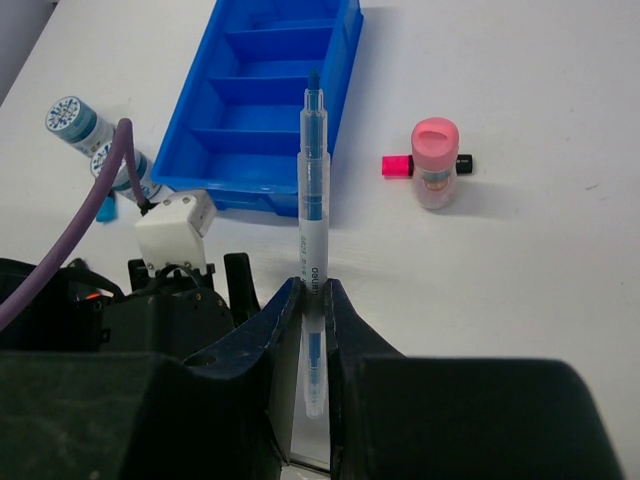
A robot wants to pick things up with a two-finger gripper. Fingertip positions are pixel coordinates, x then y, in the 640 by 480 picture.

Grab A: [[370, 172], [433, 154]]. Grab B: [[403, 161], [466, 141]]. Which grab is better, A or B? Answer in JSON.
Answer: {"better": "B", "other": "finger_hits_object"}

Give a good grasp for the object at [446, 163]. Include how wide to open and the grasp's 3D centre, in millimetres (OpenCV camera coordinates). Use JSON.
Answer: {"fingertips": [[400, 153], [468, 150]], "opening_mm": 63, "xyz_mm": [99, -80, 369]}

